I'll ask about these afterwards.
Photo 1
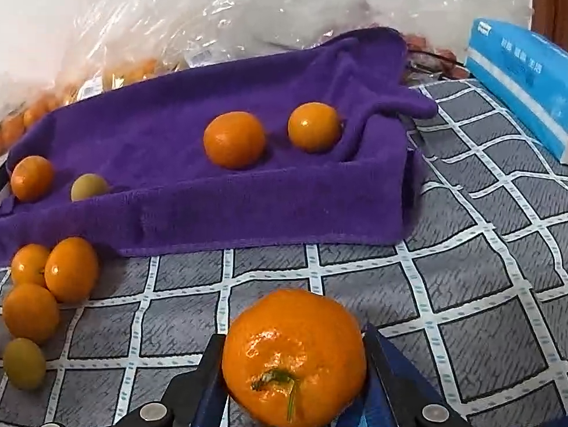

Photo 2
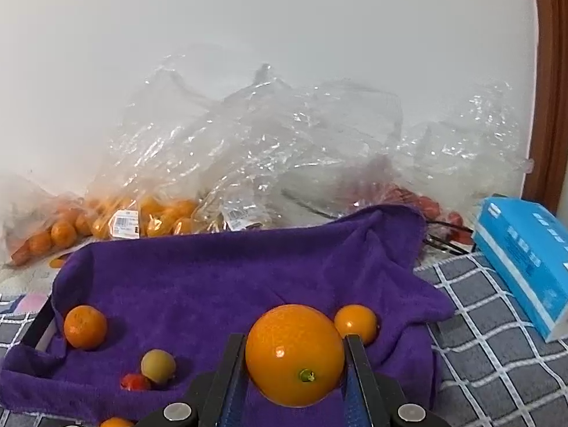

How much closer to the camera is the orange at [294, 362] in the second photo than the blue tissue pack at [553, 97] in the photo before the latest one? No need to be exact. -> 8 cm
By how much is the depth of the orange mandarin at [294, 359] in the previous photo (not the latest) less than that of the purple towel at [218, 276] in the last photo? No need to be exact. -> 27 cm
